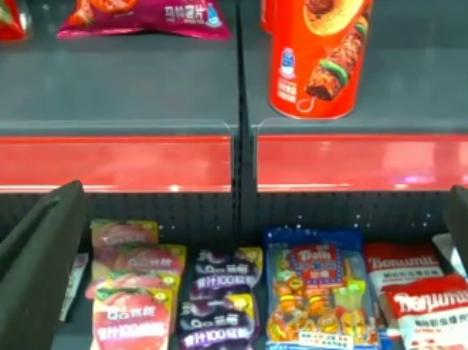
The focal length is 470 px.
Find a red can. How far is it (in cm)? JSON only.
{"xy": [321, 30], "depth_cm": 29.2}
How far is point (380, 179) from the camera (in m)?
0.33
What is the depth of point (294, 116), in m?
0.33
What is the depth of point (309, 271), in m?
0.71
